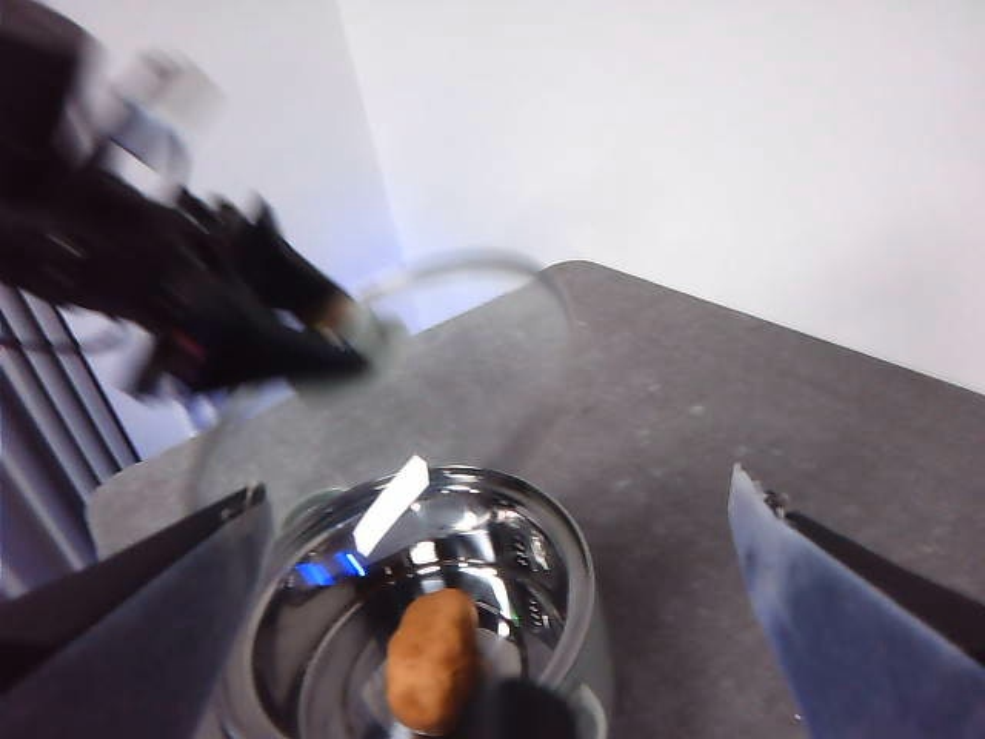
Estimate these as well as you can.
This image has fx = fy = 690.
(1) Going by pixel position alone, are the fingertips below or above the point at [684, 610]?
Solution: above
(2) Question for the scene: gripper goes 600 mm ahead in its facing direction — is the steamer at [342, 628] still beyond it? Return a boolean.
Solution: false
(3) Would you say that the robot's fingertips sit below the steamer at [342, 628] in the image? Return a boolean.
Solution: false
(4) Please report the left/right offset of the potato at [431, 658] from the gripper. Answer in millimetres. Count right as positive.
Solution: -45
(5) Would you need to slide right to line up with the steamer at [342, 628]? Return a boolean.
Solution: false
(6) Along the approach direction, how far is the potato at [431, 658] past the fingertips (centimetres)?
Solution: 22.6
